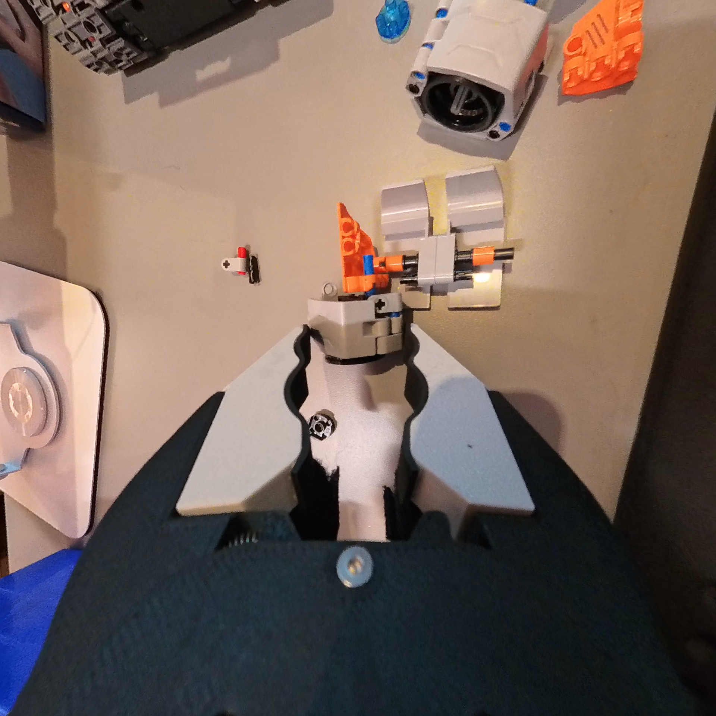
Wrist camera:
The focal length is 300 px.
What is the distance between the camera and point column 529, row 320 (centimeters)?
Answer:
Point column 529, row 320 is at a depth of 13.8 centimeters.
What's the distance to point column 566, row 332 from the camera position (centimeters)?
Answer:
In this image, the depth of point column 566, row 332 is roughly 13.4 centimeters.
Which one is more distant from the lens: point column 27, row 348 or point column 707, row 134?
Answer:
Comparing point column 27, row 348 with point column 707, row 134, the object at greater depth is point column 27, row 348.
Which one is more distant from the lens: point column 304, row 253 or point column 53, row 523?
Answer:
Looking at point column 304, row 253 and point column 53, row 523, the one further back is point column 53, row 523.
Compute the norm of the vector from point column 566, row 332 to point column 707, row 134. Report lengths in centimeters.
Answer:
Point column 566, row 332 and point column 707, row 134 sit about 8.4 centimeters from each other.
Let me know whether point column 353, row 14 is farther from the camera than 30 centimeters.
Answer:
No.
What's the length of the vector from point column 53, row 523 to point column 353, row 14 (centimeters)?
Answer:
In the real scene, point column 53, row 523 and point column 353, row 14 are separated by 44.8 centimeters, point to point.
I want to know how far point column 304, row 253 is from point column 27, row 348. Report lengths in centimeters.
Answer:
Going straight from point column 304, row 253 to point column 27, row 348 covers 28.1 centimeters.
